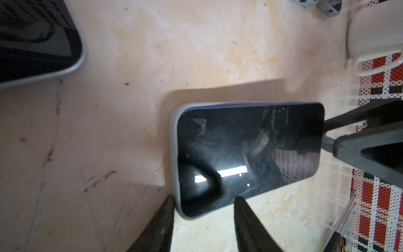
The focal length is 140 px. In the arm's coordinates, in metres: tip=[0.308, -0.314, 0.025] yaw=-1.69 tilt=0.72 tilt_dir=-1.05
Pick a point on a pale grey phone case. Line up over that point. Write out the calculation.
Pale grey phone case: pixel (174, 153)
Where the gripper would land: (200, 204)
Error right in the image ~ -0.017 m
Error up in the image ~ 0.035 m
Image right, in the arm's axes = (cos(yaw), sin(yaw)) = (cos(-1.69), sin(-1.69)) = (-0.119, -0.993)
Image up, in the arm's axes = (-sin(yaw), cos(yaw)) = (0.993, -0.119)
Move = error right * image right + error up * image up = -0.017 * (-0.119, -0.993) + 0.035 * (0.993, -0.119) = (0.037, 0.013) m
Goal = tip + move = (0.308, -0.314) + (0.037, 0.013) = (0.345, -0.301) m
Distance to move = sqrt(0.037**2 + 0.013**2) = 0.039 m
Already lined up (within 0.02 m)? 0.039 >= 0.02, so no
